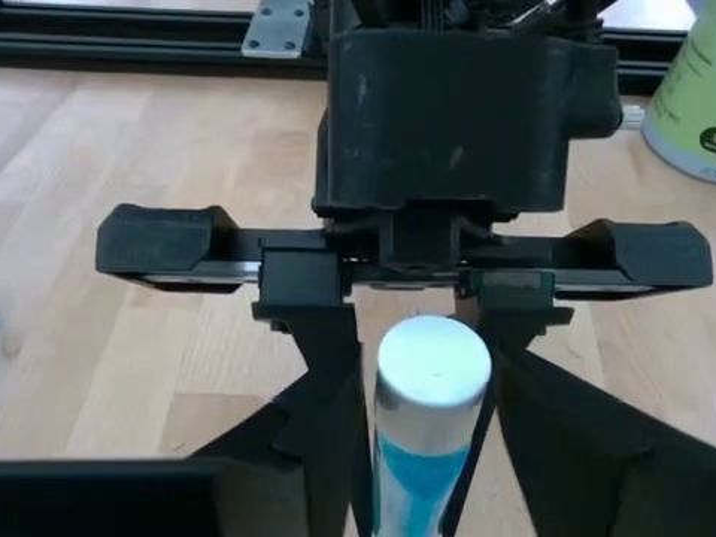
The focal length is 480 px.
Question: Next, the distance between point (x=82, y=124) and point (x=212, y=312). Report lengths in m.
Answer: 0.223 metres

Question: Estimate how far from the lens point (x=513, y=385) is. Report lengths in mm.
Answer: 89 millimetres

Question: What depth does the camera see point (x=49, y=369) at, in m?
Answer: 0.276 metres

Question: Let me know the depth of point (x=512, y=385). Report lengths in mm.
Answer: 90 millimetres

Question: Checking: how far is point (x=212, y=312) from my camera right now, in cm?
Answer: 29.4 centimetres

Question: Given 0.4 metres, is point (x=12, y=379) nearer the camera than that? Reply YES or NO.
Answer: YES

